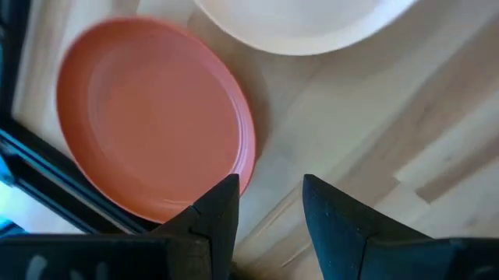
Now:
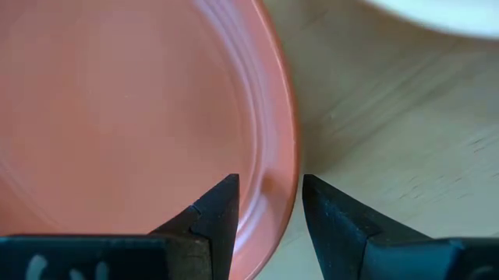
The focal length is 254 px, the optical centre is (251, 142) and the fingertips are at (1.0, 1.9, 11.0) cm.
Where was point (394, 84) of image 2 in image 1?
[301, 81]
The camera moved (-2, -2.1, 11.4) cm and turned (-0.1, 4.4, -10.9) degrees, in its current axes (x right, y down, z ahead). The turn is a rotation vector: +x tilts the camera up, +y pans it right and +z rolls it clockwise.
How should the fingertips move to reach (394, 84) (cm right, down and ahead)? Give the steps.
Match in image 1: (301, 81)
Lens distortion: small
Corrected for the turn = (301, 81) rotated by (0.1, -4.4, 10.9) degrees = (292, 90)
Shift in x = 292 − 394 = -102 px
Pixels from centre = 292 − 251 = 41 px
Depth = (focal length × move right − pixels from centre × move ahead) / shift = (254 × (-2) − 41 × 11.4) / (-102) = (-508 − 467.4) / (-102) = -975.4 / (-102) = 9.6 cm
Right of the camera = (x − centre x) × depth / focal length = (394 − 251) × 9.6 / 254 = 5.4 cm
Down from the camera = (y − centre y) × depth / focal length = (84 − 142) × 9.6 / 254 = -2.2 cm
Offset = (right, down, depth) − fingertips = (5.4, -2.2, 9.6) − (1.0, 1.9, 11.0) = (4.4, -4.1, -1.4) cm
Between the fingers? no
